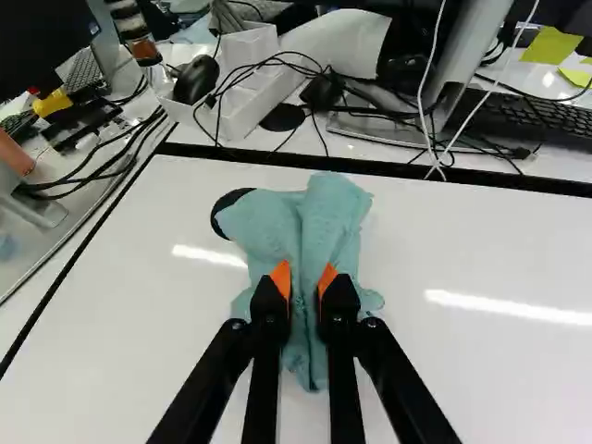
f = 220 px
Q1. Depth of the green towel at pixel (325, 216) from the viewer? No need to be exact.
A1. 0.20 metres

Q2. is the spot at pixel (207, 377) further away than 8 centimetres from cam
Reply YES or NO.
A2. YES

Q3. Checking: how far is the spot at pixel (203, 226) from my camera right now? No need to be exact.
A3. 0.29 metres

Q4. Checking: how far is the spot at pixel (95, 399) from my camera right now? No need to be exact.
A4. 0.19 metres

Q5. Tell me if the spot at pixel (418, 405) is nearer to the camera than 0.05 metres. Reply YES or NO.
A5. NO

